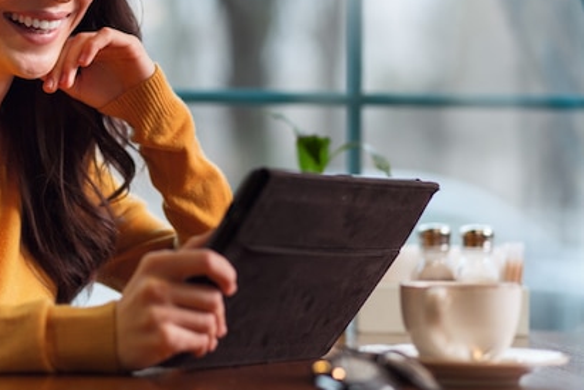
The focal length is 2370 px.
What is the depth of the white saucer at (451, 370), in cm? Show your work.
Endpoints: (360, 350), (569, 356)
Physical size ≈ 17.7 cm
Size in pixels = √((569 - 360)² + (356 - 350)²) = 209 px
Depth = focal length × physical size / size in pixels = 2370 × 17.7 / 209 = 200.7 cm
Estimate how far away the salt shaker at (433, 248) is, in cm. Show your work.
Endpoints: (433, 223), (433, 280)
Physical size ≈ 5.8 cm
Size in pixels = 280 - 223 = 57 px
Depth = focal length × physical size / size in pixels = 2370 × 5.8 / 57 = 241.2 cm
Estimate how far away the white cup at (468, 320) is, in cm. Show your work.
Endpoints: (402, 316), (519, 318)
Physical size ≈ 10.1 cm
Size in pixels = √((519 - 402)² + (318 - 316)²) = 117 px
Depth = focal length × physical size / size in pixels = 2370 × 10.1 / 117 = 204.6 cm
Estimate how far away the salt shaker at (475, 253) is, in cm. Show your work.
Endpoints: (478, 225), (478, 282)
Physical size ≈ 5.7 cm
Size in pixels = 282 - 225 = 57 px
Depth = focal length × physical size / size in pixels = 2370 × 5.7 / 57 = 237.0 cm
